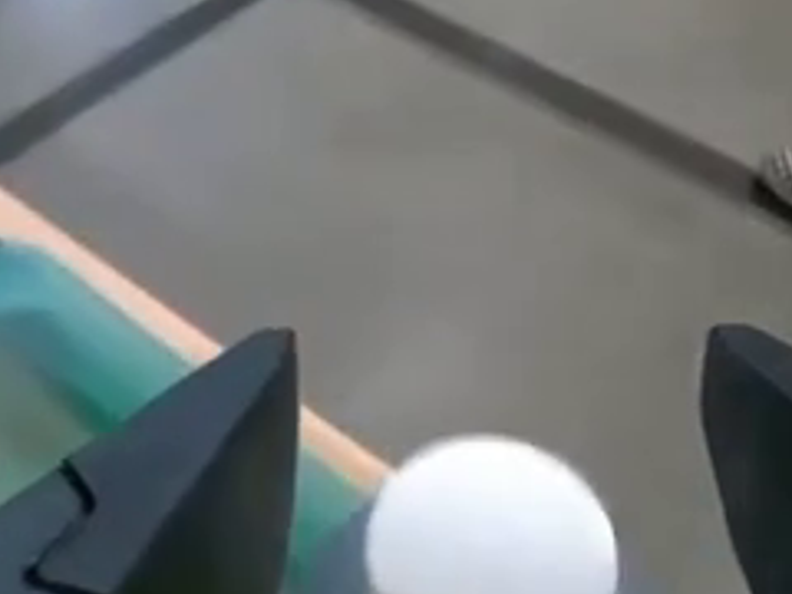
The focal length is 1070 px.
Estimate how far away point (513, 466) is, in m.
0.117
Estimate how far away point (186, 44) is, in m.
1.741
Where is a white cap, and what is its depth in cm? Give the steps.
Location: (490, 552)
Edges: (367, 589), (615, 589)
Span in pixels = 615 − 367 = 248 px
Actual span ≈ 2.5 cm
Depth = focal length × actual span ÷ span in pixels = 1070 × 2.5 ÷ 248 = 10.8 cm
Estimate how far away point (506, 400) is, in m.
1.303
